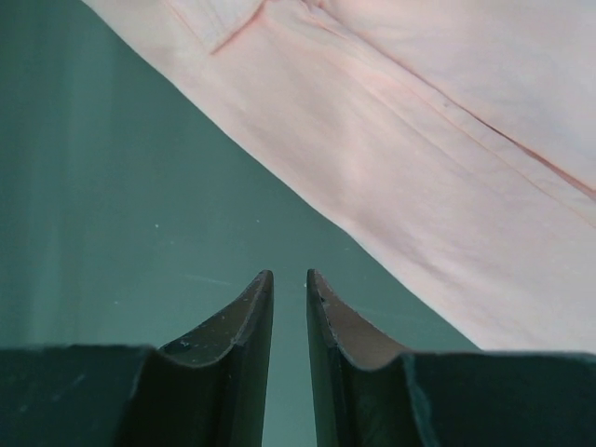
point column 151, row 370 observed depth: 0.034 m
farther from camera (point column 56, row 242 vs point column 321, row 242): Point column 56, row 242
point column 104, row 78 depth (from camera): 0.329 m
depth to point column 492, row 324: 0.260 m
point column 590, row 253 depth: 0.238 m
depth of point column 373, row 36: 0.256 m
